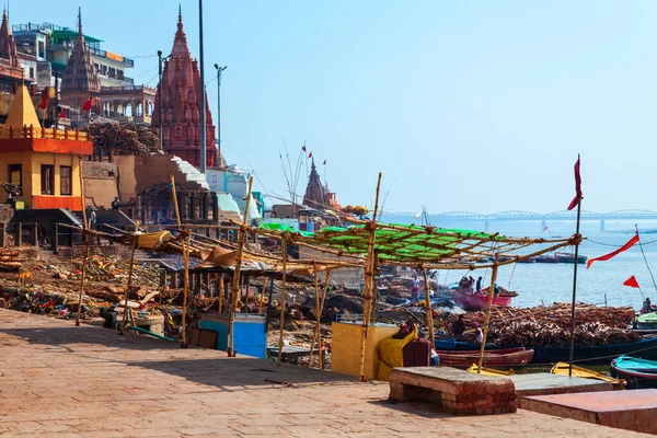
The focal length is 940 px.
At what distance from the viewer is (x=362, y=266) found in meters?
15.5

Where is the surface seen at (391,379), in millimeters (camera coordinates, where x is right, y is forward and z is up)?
(672, 9977, -1711)

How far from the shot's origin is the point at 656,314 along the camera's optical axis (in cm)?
3597

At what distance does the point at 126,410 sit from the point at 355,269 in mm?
39248

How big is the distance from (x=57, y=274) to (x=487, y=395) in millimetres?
21635

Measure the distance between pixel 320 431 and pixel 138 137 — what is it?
147 feet

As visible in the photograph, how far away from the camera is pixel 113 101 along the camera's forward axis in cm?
7662

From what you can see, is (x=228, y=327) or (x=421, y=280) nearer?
(x=228, y=327)

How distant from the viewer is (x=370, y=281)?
40.9ft

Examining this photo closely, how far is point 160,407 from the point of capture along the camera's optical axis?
941 centimetres

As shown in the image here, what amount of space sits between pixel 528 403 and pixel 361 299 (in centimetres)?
2673

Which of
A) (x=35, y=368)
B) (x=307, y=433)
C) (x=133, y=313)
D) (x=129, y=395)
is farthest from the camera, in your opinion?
(x=133, y=313)

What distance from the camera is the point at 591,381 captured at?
1156cm

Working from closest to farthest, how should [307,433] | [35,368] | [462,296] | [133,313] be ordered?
[307,433] < [35,368] < [133,313] < [462,296]

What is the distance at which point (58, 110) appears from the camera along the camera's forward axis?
44.7m

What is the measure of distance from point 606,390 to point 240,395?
4.69 meters

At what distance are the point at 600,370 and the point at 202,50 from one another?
1290 inches

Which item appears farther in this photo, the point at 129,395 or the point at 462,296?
the point at 462,296

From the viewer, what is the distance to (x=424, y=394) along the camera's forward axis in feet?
32.1

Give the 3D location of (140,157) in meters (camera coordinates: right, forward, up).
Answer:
(-9.45, 47.06, 3.11)

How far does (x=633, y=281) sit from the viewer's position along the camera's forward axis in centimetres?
3086

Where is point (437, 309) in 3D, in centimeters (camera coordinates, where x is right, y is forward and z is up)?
(470, 4031, -389)

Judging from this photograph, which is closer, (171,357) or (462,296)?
(171,357)
